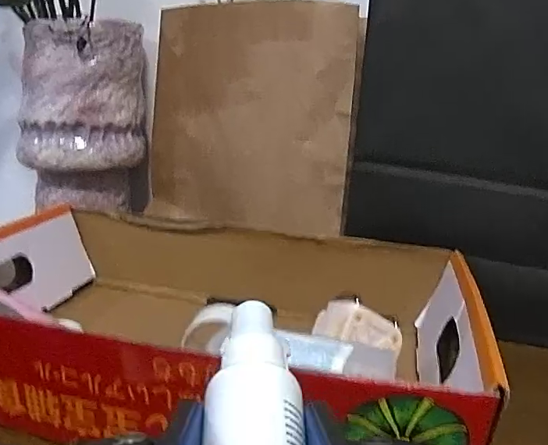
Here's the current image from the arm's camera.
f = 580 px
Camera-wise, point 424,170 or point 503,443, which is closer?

point 503,443

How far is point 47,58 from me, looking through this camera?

~495 mm

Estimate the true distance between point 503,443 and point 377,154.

~241 mm

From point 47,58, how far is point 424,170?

~348 mm

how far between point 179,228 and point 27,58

~237 mm

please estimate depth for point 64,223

~462 mm

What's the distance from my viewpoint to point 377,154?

~450 mm

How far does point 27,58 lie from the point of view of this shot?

~510 mm

